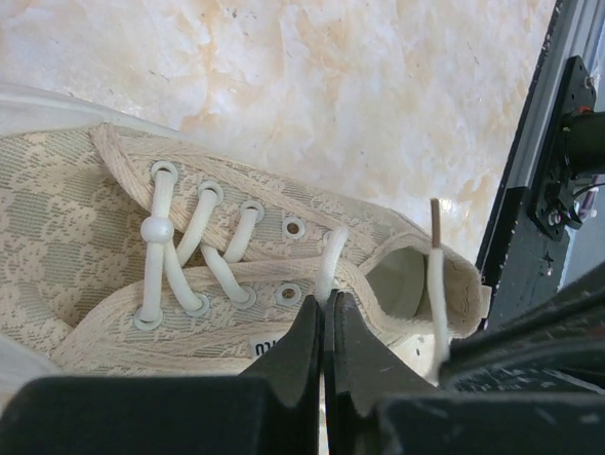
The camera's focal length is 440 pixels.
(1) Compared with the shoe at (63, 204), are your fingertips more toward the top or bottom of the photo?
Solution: bottom
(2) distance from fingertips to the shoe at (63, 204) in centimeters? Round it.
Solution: 9 cm
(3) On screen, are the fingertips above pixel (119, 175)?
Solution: no
